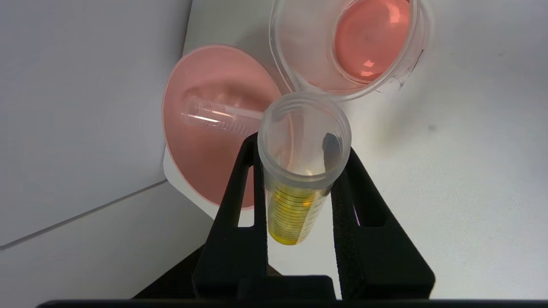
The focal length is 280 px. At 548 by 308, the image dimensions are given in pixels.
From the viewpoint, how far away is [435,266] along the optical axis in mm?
256

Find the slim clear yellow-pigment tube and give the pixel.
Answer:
[295, 201]

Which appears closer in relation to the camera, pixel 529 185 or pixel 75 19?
pixel 529 185

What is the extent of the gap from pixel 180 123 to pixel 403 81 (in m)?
0.218

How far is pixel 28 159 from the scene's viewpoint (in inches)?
10.21

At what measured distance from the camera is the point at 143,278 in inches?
23.73

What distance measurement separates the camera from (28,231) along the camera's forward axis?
296 mm

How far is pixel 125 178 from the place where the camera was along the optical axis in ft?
1.228

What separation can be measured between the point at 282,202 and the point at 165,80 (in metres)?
0.288

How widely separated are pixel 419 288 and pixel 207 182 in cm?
25.0

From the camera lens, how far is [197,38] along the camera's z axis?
1.071 ft

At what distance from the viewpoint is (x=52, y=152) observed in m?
0.275

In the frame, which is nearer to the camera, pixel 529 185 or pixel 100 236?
pixel 529 185

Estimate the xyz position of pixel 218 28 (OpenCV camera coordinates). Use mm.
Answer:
(-59, -138, 308)

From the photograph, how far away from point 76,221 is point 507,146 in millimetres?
452

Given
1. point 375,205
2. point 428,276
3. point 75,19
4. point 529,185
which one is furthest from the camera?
point 75,19

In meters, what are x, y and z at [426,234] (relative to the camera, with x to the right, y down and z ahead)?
(0.143, 0.076, 0.253)

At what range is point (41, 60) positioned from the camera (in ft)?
0.751
